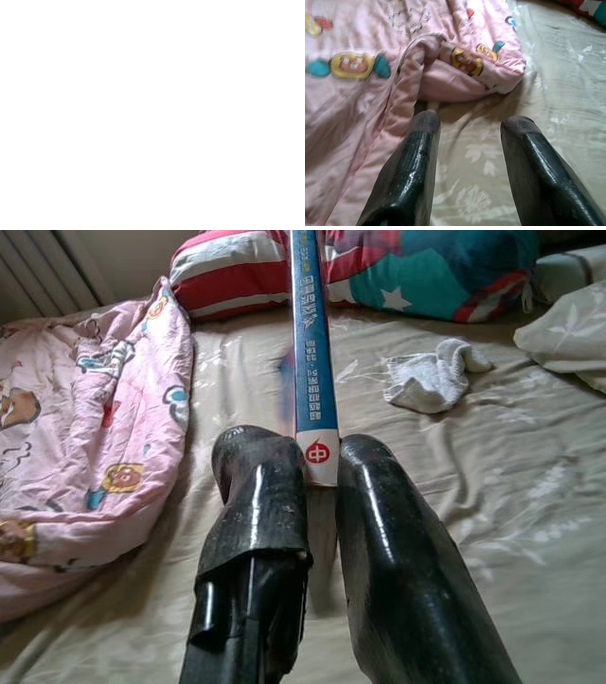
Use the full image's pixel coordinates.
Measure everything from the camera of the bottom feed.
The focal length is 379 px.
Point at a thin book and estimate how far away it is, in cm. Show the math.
Position in the image: (310, 353)
Opposite edges: (293, 359), (329, 357)
Size in pixels = sqrt((329 - 293)^2 + (359 - 357)^2) = 36 px
Actual size: about 1.0 cm
Distance from the camera = focal length * actual size / size in pixels = 379 * 1.0 / 36 = 10.5 cm
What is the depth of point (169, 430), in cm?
62.1
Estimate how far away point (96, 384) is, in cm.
79.7
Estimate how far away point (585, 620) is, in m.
0.342
